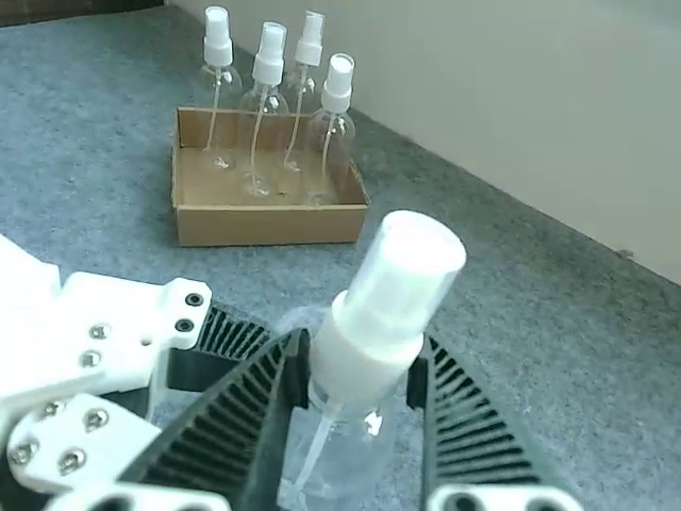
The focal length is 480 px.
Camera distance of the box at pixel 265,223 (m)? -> 0.376 metres
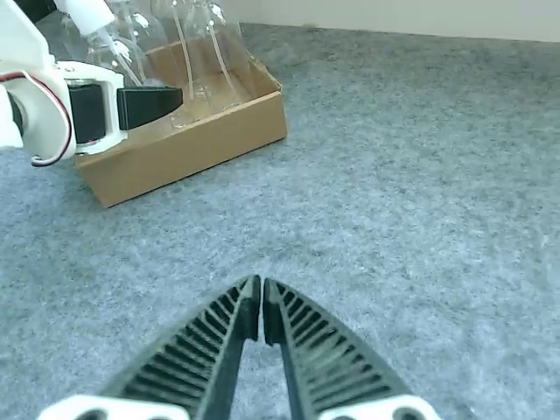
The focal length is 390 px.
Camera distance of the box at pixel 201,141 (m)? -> 0.285 metres
